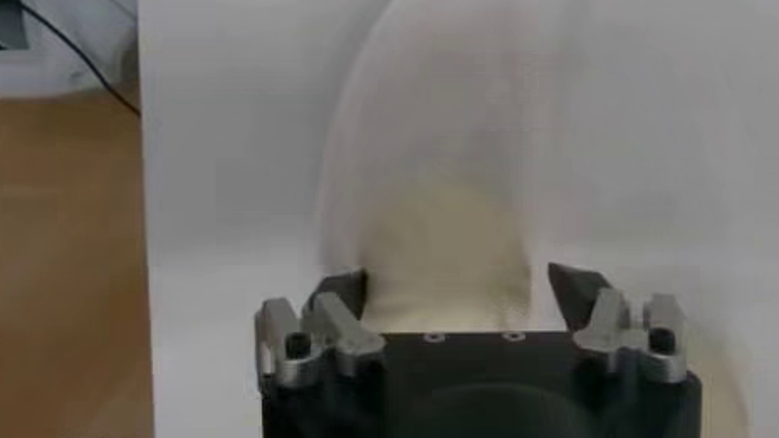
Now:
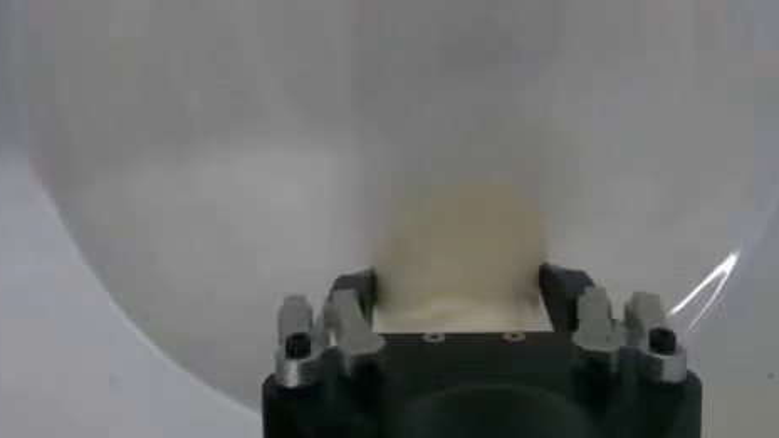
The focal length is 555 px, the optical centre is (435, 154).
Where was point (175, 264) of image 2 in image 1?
hidden
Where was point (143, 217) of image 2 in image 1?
hidden
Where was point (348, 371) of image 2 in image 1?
on the gripper
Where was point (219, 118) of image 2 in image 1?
[456, 261]
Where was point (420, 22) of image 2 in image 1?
[626, 183]
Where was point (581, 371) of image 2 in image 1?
on the gripper
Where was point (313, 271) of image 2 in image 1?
hidden
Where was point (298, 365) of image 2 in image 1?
on the gripper
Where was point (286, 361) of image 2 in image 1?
on the gripper
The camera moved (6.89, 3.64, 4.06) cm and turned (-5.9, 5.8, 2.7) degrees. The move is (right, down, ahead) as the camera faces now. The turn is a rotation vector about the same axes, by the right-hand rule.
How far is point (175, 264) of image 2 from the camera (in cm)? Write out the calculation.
Match in image 1: hidden, so can't triangulate
Estimated depth ≈ 21.5 cm
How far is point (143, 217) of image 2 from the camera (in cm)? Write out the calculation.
Match in image 1: hidden, so can't triangulate
Estimated depth ≈ 20.9 cm
